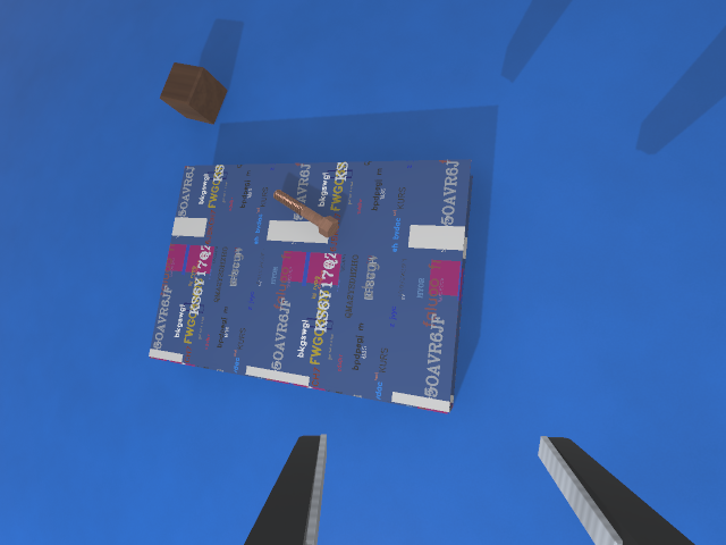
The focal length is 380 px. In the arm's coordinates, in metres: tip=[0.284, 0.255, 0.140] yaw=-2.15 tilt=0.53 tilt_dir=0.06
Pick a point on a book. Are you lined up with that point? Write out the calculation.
Book: pixel (315, 286)
Going straight down, the gripper lands at: (455, 402)
Offset right in the image ~ -0.068 m
Offset up in the image ~ 0.057 m
Image right, in the arm's axes = (cos(yaw), sin(yaw)) = (cos(-2.15), sin(-2.15)) = (-0.547, -0.837)
Image up, in the arm's axes = (-sin(yaw), cos(yaw)) = (0.837, -0.547)
Move = offset right * image right + offset up * image up = -0.068 * (-0.547, -0.837) + 0.057 * (0.837, -0.547) = (0.085, 0.026) m
Target = tip + move = (0.284, 0.255) + (0.085, 0.026) = (0.369, 0.281) m
Distance to move = sqrt(0.085**2 + 0.026**2) = 0.089 m
Lined up (within 0.02 m)? 0.089 >= 0.02, so no
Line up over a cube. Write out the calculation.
Cube: pixel (193, 92)
Going straight down, the gripper lands at: (455, 402)
Offset right in the image ~ -0.157 m
Offset up in the image ~ 0.184 m
Image right, in the arm's axes = (cos(yaw), sin(yaw)) = (cos(-2.15), sin(-2.15)) = (-0.547, -0.837)
Image up, in the arm's axes = (-sin(yaw), cos(yaw)) = (0.837, -0.547)
Move = offset right * image right + offset up * image up = -0.157 * (-0.547, -0.837) + 0.184 * (0.837, -0.547) = (0.240, 0.031) m
Target = tip + move = (0.284, 0.255) + (0.240, 0.031) = (0.524, 0.286) m
Distance to move = sqrt(0.240**2 + 0.031**2) = 0.242 m
Lined up before the move (within 0.02 m)? 0.242 >= 0.02, so no
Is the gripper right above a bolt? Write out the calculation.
Bolt: pixel (309, 214)
Going straight down, the gripper lands at: (455, 402)
Offset right in the image ~ -0.070 m
Offset up in the image ~ 0.094 m
Image right, in the arm's axes = (cos(yaw), sin(yaw)) = (cos(-2.15), sin(-2.15)) = (-0.547, -0.837)
Image up, in the arm's axes = (-sin(yaw), cos(yaw)) = (0.837, -0.547)
Move = offset right * image right + offset up * image up = -0.070 * (-0.547, -0.837) + 0.094 * (0.837, -0.547) = (0.117, 0.007) m
Target = tip + move = (0.284, 0.255) + (0.117, 0.007) = (0.401, 0.262) m
Distance to move = sqrt(0.117**2 + 0.007**2) = 0.117 m
Lined up (within 0.02 m)? 0.117 >= 0.02, so no
